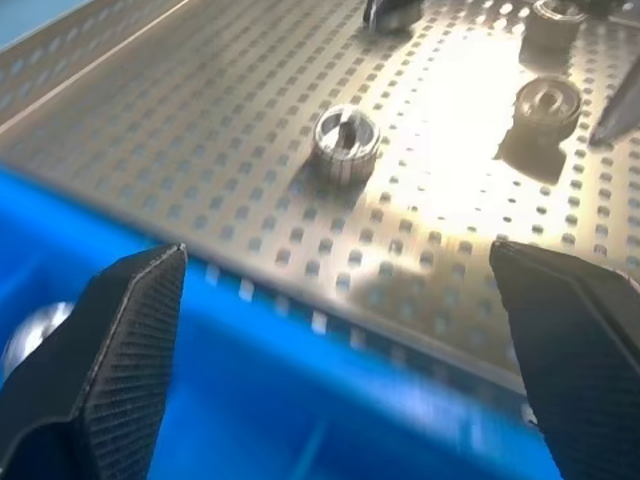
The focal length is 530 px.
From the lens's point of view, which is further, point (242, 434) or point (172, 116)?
point (172, 116)

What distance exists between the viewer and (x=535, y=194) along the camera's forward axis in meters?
0.28

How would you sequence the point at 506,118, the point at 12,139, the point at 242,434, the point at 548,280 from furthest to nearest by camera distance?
the point at 506,118, the point at 12,139, the point at 242,434, the point at 548,280

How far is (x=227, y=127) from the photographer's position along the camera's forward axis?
0.984ft

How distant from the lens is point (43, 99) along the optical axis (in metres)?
0.30

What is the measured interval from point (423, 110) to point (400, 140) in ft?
0.12

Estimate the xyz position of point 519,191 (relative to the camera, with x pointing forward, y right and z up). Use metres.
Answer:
(0.280, 0.104, 0.026)

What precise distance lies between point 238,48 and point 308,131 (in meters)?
0.10

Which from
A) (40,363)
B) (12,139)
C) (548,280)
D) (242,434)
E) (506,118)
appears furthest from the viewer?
(506,118)

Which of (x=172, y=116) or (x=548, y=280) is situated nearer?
(x=548, y=280)

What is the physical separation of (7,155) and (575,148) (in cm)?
31.7

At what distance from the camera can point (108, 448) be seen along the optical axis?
0.06 meters

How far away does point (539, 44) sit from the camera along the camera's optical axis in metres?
0.39

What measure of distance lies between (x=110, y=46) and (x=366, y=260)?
0.24 meters

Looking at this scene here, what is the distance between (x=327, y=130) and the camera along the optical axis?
0.891 feet

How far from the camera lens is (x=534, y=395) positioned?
0.304 ft

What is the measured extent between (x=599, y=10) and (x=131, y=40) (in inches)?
11.49

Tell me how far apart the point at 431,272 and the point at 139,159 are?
0.535 ft

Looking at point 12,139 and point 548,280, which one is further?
point 12,139

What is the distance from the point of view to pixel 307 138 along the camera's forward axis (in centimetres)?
29.8

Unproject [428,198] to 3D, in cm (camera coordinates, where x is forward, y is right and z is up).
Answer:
(27.2, 5.5, 2.2)

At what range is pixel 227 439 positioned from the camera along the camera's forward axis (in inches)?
6.76

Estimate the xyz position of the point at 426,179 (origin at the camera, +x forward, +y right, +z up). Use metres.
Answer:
(0.283, 0.056, 0.032)
